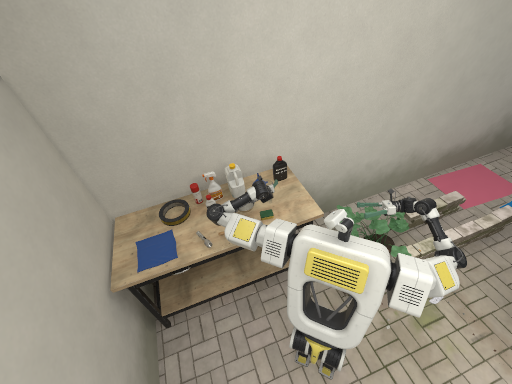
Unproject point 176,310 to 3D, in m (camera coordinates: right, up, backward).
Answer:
(-0.660, -0.983, -2.130)

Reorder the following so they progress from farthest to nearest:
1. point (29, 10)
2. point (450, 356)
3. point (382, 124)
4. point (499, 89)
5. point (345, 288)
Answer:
point (499, 89) → point (382, 124) → point (450, 356) → point (29, 10) → point (345, 288)

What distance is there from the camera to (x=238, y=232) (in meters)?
1.304

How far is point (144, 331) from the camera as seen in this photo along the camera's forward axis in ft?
6.588

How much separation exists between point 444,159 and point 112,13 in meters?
3.635

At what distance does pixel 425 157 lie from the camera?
3.017 metres

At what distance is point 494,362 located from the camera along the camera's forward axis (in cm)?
186.1

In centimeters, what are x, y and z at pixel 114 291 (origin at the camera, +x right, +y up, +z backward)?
(-89.0, -62.6, -161.4)

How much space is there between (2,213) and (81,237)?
0.555 meters

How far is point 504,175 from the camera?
124.58 inches

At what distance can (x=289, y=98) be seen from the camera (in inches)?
75.38

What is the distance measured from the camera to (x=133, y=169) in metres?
1.845

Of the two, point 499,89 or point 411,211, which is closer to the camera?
point 411,211

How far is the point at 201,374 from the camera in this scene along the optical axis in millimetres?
1994

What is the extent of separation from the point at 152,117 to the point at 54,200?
2.392ft

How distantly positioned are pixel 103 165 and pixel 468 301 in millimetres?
3077

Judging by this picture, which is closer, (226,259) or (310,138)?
(310,138)

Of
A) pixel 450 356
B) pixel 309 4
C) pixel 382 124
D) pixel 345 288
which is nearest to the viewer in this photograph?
pixel 345 288

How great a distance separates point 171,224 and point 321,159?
57.75 inches

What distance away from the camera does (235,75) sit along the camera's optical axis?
167.4 centimetres

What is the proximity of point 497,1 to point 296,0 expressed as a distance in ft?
5.736

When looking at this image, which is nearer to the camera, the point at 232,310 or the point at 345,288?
the point at 345,288

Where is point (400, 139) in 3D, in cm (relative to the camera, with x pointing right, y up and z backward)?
(149.4, 54.3, -265.3)
